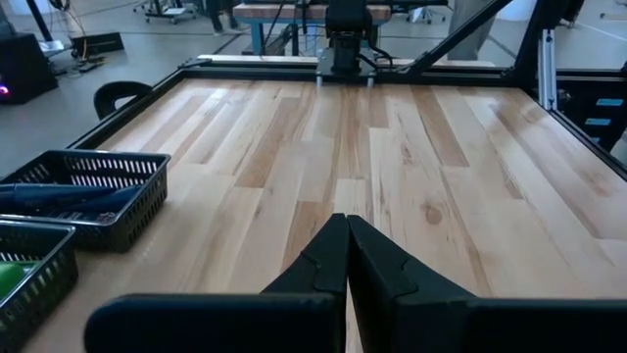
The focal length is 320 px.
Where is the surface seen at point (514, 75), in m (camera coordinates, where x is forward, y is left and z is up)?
(0.634, -0.402, 0.211)

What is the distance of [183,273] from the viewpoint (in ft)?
0.954

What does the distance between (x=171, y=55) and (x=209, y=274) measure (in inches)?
159.93

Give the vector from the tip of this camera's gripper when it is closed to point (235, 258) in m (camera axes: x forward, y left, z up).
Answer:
(0.195, 0.087, -0.056)

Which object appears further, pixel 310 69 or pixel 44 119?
pixel 44 119

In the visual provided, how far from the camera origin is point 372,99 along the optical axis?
610 millimetres

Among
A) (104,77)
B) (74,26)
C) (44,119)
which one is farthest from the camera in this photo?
(74,26)

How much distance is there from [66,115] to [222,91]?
2.707 metres

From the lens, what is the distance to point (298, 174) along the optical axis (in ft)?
1.361

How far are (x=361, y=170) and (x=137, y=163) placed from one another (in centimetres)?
27.1

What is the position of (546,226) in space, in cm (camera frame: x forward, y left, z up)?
(33.3, -24.4, -4.9)

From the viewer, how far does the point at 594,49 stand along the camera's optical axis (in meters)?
2.974

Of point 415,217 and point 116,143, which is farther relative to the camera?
point 116,143

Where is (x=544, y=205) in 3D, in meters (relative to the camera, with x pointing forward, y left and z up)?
(0.361, -0.262, -0.030)

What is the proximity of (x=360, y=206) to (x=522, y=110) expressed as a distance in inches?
16.08

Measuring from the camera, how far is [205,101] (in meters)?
0.611

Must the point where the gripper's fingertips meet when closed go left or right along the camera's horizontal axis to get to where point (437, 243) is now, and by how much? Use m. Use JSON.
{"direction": "right", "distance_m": 0.112}

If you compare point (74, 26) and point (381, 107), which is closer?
point (381, 107)

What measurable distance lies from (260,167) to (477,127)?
13.93 inches

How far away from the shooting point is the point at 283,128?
51.7 centimetres

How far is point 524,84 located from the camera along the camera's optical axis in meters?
0.633

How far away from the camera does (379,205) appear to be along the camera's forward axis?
0.364m

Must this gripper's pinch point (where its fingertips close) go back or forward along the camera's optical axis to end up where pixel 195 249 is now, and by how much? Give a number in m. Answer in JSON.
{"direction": "forward", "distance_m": 0.204}

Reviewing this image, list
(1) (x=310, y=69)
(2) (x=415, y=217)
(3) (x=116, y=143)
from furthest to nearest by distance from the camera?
(1) (x=310, y=69), (3) (x=116, y=143), (2) (x=415, y=217)

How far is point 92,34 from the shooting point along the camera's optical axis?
379.2 cm

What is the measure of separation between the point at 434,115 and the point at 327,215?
1.037 feet

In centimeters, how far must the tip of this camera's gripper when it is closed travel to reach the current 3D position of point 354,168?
32.1
